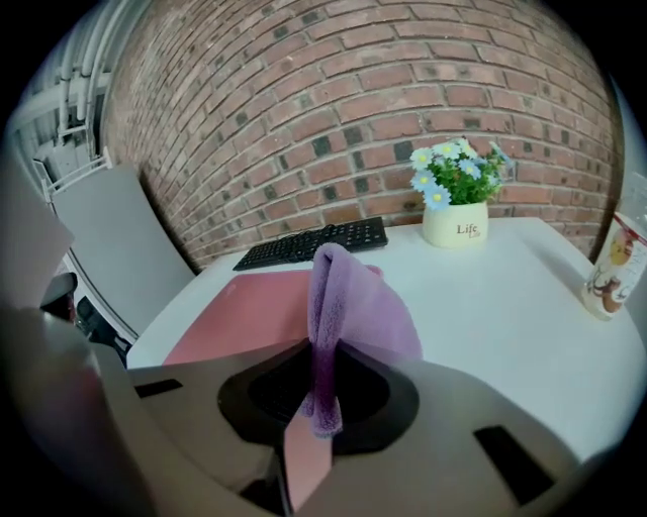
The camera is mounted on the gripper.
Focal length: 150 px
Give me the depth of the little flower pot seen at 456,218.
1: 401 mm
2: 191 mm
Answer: 2
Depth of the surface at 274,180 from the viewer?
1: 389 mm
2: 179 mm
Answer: 1
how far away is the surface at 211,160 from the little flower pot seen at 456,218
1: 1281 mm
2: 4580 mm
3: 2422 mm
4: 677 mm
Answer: 4
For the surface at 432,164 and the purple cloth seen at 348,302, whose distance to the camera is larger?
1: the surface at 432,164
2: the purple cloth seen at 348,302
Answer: 1
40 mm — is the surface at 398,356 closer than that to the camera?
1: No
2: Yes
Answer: 1
